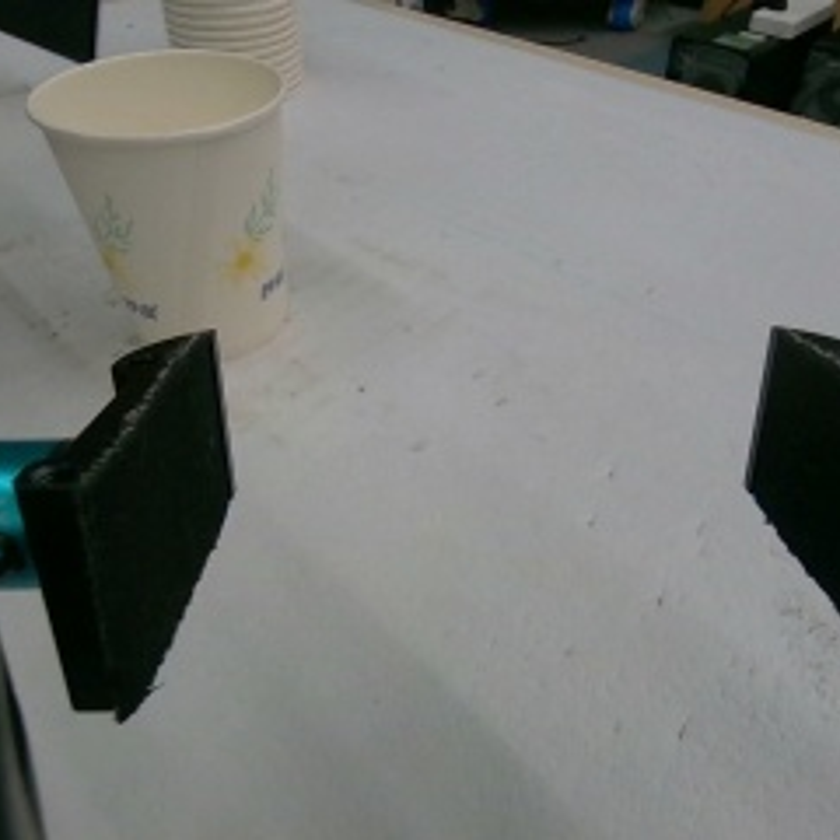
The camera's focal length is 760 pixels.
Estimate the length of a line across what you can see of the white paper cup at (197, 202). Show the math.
Physical span ≈ 5.6 cm
Edges: (80, 205), (279, 201)
Span in the image = √((279 − 80)² + (205 − 201)²) = 199 px
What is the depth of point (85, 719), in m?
0.163
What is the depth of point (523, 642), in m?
0.177
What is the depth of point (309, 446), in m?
0.224
